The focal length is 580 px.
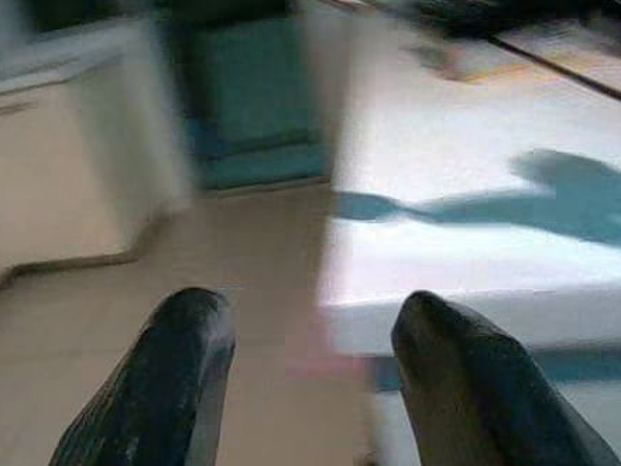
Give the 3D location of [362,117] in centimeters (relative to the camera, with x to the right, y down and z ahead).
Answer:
(5.1, -11.7, 60.1)

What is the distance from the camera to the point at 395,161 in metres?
0.465

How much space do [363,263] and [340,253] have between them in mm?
19

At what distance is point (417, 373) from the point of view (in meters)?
0.093

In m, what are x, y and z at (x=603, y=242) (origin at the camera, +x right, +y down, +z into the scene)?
(0.152, 0.005, 0.309)

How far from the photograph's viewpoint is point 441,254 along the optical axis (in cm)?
32.2

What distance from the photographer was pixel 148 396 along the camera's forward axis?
6.3 centimetres

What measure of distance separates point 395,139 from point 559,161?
14.9 centimetres

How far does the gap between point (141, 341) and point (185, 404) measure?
1.5 centimetres

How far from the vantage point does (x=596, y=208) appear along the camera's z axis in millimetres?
343

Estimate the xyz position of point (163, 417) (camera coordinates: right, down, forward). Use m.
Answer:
(-0.016, 0.021, 0.061)

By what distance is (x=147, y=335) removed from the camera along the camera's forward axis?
2.97 inches

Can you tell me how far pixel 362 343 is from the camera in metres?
0.301

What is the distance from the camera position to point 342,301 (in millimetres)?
294

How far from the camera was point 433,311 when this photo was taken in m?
0.092
